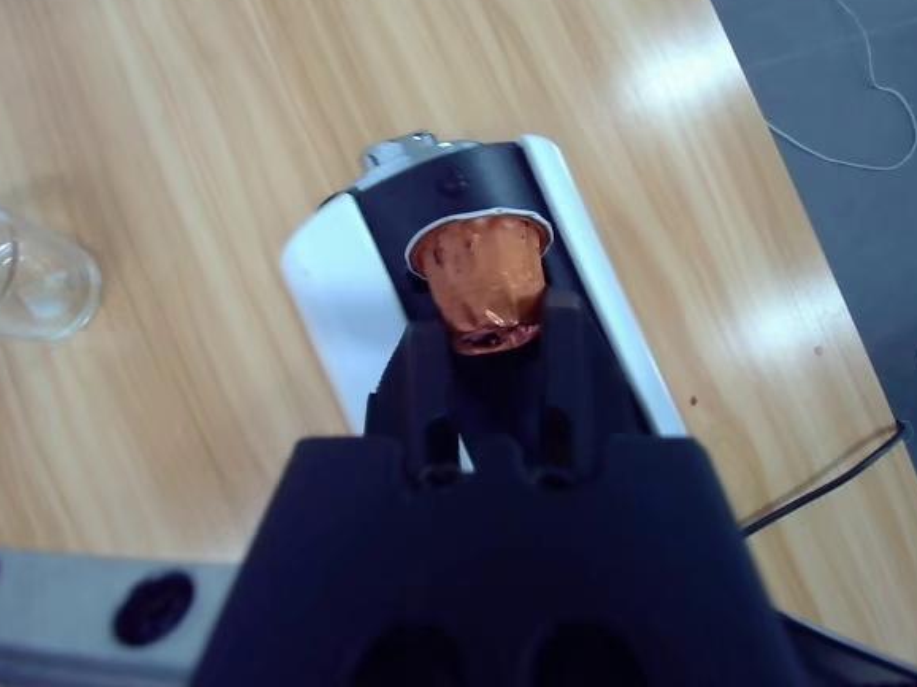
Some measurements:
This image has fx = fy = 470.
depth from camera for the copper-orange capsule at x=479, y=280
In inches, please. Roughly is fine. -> Roughly 4 in
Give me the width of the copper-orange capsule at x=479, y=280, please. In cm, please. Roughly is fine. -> Roughly 3 cm
